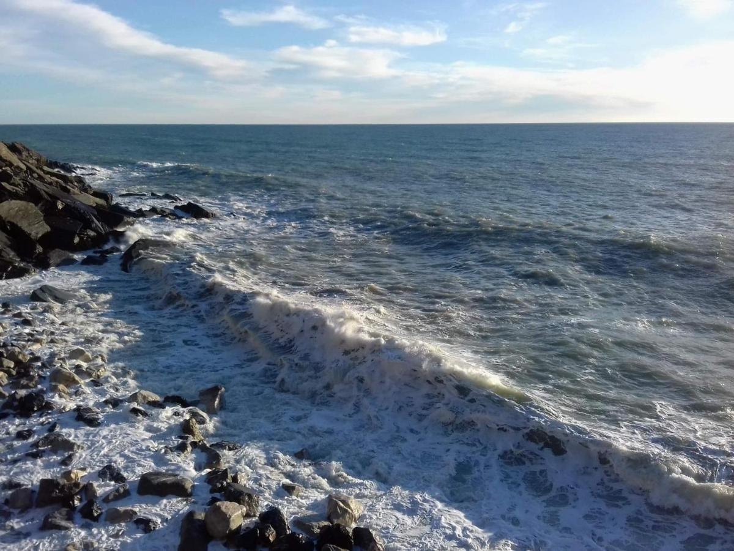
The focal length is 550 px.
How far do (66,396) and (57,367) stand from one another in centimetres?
96

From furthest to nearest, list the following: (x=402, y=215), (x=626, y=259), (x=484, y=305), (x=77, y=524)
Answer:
(x=402, y=215), (x=626, y=259), (x=484, y=305), (x=77, y=524)

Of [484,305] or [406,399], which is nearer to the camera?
[406,399]

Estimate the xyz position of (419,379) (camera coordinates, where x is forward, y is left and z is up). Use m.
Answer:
(10.12, -0.96, -1.90)

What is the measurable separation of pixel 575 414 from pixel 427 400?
246cm

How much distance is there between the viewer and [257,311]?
12.9m

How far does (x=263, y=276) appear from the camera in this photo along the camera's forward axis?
56.2 ft

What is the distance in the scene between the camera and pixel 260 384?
33.7ft

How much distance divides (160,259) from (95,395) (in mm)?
8597

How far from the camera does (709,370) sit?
10984 millimetres

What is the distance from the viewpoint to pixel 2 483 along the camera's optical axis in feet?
21.5

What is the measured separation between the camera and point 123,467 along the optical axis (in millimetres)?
7172

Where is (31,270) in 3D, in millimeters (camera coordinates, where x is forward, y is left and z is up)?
(15406, 9335, 128)

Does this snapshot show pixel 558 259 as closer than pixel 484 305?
No

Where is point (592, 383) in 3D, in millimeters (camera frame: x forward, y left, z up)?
(10414, -4239, -2031)

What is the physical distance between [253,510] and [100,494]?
1.85 metres

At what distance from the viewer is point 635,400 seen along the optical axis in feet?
32.3

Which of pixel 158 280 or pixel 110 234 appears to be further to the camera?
pixel 110 234

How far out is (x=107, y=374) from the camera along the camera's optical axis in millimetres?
9797

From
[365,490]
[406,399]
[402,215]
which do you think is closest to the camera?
[365,490]

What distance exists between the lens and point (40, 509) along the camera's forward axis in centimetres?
628

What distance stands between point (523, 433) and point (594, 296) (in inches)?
320

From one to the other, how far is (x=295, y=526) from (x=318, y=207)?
2453 cm
